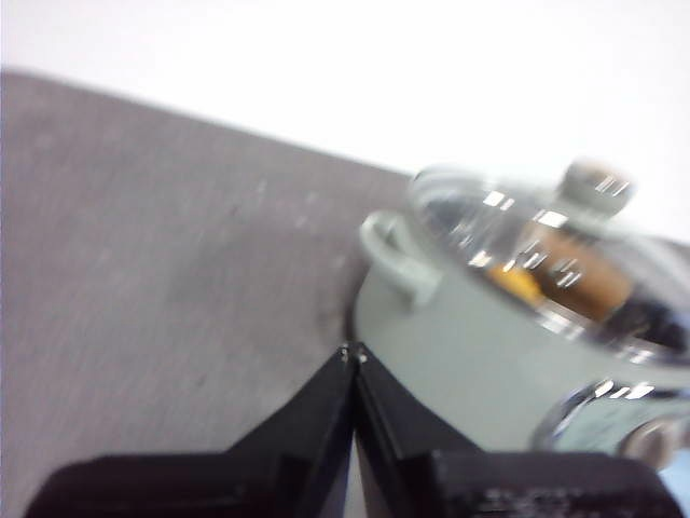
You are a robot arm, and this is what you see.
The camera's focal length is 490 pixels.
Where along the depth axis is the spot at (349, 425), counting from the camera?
~11.5 centimeters
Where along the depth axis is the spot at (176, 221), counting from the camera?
~49.0 centimeters
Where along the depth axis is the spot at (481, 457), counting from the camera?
~5.7 centimeters
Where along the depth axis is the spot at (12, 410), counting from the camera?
~27.2 centimeters
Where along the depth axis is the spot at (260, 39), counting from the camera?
~70.6 centimeters
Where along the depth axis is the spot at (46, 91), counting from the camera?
~66.4 centimeters
